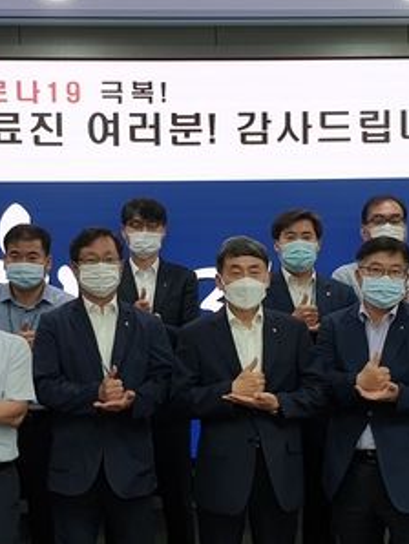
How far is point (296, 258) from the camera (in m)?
3.455
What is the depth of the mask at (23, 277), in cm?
368.0
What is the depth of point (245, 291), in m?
3.015
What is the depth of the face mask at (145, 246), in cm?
388.0
